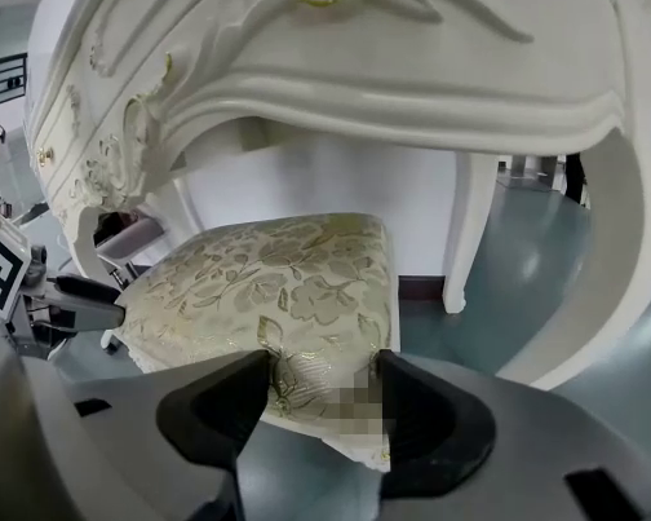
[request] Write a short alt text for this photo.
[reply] A gripper reaches toward a floral-patterned seat beneath an ornate white piece of furniture.
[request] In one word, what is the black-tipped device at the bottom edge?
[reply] Gripper
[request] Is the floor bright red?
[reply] No, it's blue-green.
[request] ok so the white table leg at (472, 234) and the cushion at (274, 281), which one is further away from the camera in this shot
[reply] white table leg
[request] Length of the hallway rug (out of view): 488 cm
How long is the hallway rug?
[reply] 488 cm
